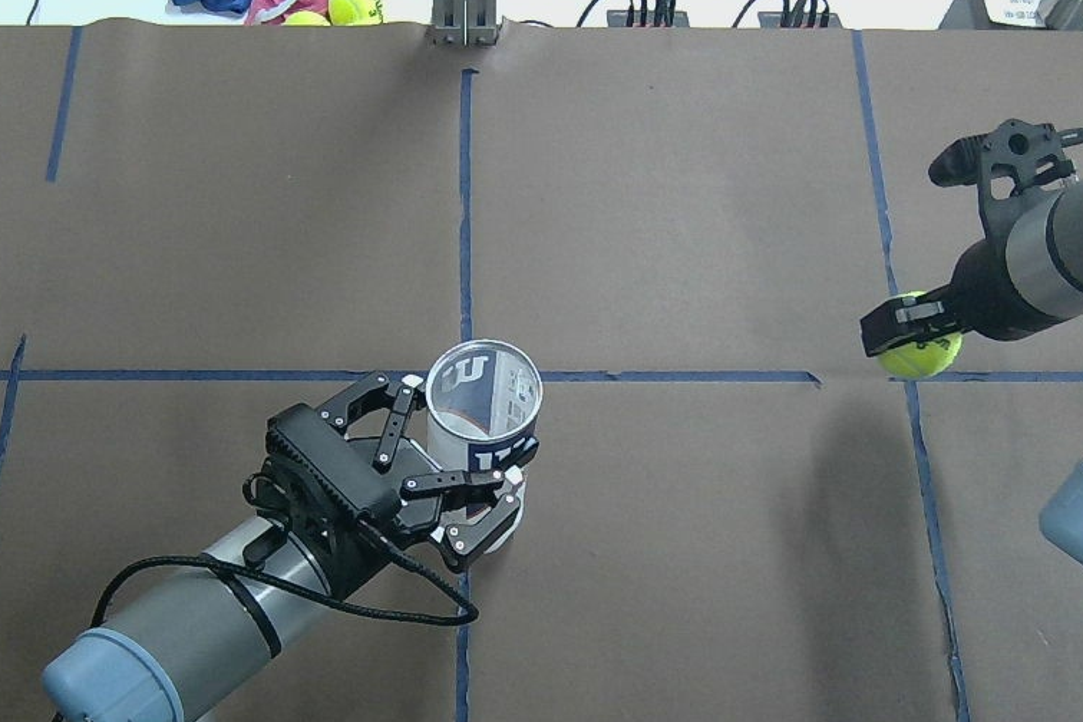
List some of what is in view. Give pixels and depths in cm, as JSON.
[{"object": "spare tennis ball on desk", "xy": [352, 2], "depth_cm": 111.1}, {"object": "black power strip", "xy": [621, 6], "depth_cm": 115.1}, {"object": "aluminium frame post", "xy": [464, 12], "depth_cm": 99.2}]
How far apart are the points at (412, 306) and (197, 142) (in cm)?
28.2
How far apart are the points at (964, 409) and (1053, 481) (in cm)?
9.4
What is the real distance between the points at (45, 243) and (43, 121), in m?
0.141
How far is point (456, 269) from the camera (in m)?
0.934
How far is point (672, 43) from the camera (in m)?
1.034
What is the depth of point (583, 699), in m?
0.796
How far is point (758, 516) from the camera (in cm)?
85.5
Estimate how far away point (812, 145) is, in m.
0.989
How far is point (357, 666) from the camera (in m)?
0.807
